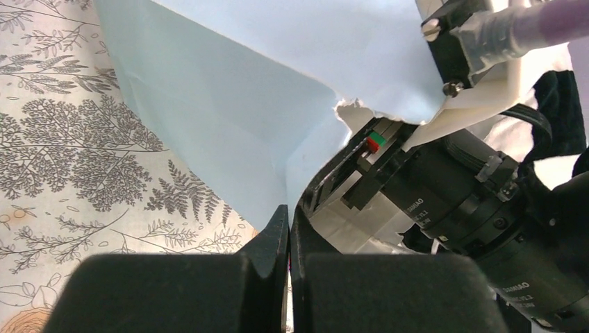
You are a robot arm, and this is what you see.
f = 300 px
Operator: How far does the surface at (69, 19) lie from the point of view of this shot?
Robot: 0.271m
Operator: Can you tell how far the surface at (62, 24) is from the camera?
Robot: 0.268m
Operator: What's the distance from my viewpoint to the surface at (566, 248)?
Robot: 0.118m
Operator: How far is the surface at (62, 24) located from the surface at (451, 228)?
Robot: 0.352m
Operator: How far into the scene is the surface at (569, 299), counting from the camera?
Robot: 0.123m
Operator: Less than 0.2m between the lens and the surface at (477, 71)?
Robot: yes
